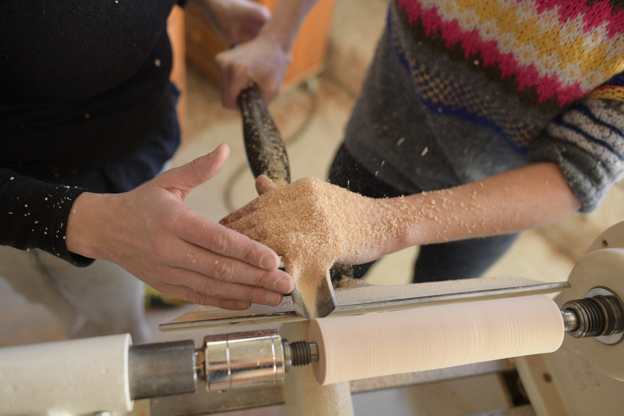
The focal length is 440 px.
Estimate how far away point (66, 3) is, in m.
0.507
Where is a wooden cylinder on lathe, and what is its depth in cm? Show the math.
Pixel: (433, 338)
Edges: (319, 351), (563, 321)
Size in the image = sqrt((563 - 319)**2 + (351 - 321)**2) = 246 px
Actual size ~ 23.2 cm
Depth = focal length * actual size / size in the image = 440 * 23.2 / 246 = 41.5 cm
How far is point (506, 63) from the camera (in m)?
0.561
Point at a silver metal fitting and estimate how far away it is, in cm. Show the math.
Pixel: (243, 360)
Edges: (204, 364), (284, 354)
Size in the image = sqrt((284 - 204)**2 + (364 - 354)**2) = 81 px
Actual size ~ 6.9 cm
Depth = focal length * actual size / size in the image = 440 * 6.9 / 81 = 37.5 cm
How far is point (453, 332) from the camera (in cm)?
41.5
